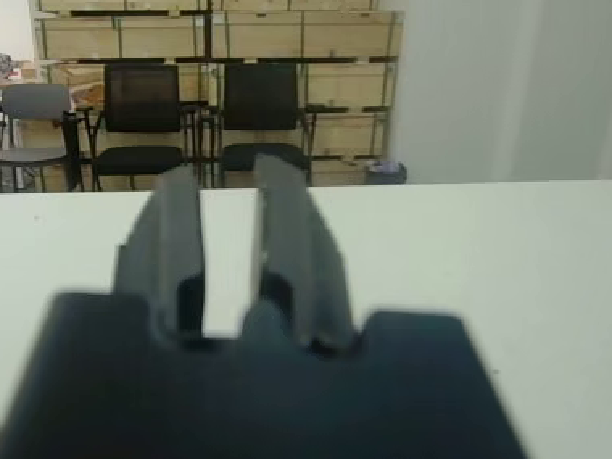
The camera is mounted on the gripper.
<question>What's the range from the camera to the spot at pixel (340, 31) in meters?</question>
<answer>I'd say 2.61 meters.</answer>
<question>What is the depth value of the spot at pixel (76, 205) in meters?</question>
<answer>Estimated at 0.56 meters.</answer>
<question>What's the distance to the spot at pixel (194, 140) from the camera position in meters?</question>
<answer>2.52 meters.</answer>
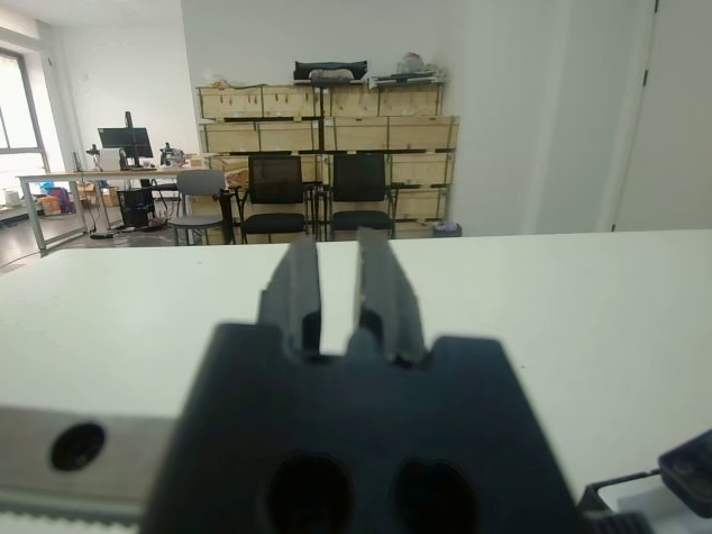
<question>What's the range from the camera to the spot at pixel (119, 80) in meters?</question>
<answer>I'd say 3.42 meters.</answer>
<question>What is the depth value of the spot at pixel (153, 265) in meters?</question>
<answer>Estimated at 0.52 meters.</answer>
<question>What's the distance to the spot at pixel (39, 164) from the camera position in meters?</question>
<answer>3.66 meters.</answer>
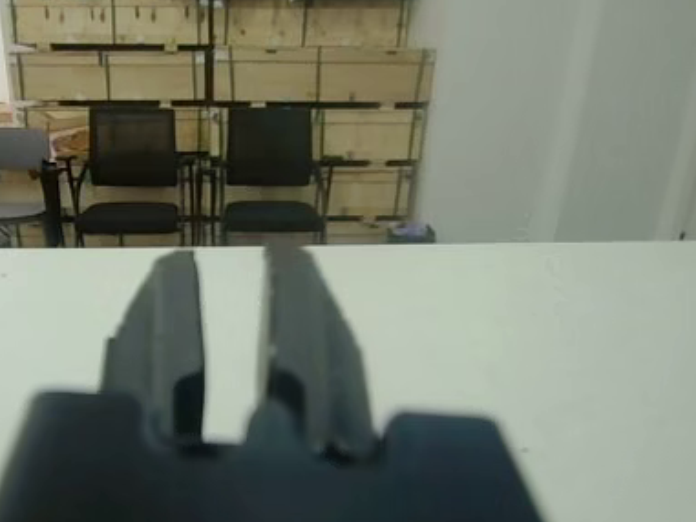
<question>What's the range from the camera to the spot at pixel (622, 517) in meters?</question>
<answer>I'd say 0.26 meters.</answer>
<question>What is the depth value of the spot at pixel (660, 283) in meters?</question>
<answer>Estimated at 0.60 meters.</answer>
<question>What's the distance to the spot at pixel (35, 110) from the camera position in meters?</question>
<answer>2.36 meters.</answer>
